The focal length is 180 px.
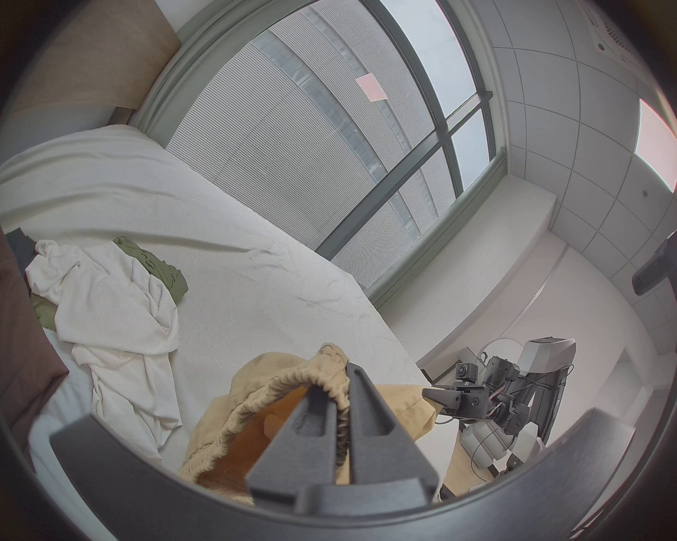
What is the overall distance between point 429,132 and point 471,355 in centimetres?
241.5

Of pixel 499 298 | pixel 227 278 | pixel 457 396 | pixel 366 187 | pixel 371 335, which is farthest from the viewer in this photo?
pixel 499 298

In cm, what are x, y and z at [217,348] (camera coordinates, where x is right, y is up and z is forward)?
(-20.9, -13.5, 26.7)

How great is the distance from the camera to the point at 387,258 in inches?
75.17

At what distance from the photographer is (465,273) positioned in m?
1.795

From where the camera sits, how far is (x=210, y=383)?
21.2 cm

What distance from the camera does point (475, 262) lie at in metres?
1.759

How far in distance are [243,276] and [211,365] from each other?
0.285m

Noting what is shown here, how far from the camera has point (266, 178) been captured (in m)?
1.054

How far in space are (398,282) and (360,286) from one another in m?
0.443

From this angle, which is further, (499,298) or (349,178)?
(499,298)

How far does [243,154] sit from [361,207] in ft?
3.181

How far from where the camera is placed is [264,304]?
462mm

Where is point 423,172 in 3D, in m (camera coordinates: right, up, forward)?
(0.782, 0.895, 1.454)

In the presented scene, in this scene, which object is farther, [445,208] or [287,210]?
[445,208]

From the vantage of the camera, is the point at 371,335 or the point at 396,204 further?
the point at 396,204

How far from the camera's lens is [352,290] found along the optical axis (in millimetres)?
1319

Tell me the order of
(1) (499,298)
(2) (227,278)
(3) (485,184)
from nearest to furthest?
(2) (227,278)
(3) (485,184)
(1) (499,298)

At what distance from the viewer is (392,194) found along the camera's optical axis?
1416 millimetres

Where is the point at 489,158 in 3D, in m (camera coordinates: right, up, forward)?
(2.036, 1.502, 1.755)

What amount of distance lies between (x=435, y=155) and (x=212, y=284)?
6.311 feet

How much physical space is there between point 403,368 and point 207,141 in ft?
5.352

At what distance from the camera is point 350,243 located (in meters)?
1.581
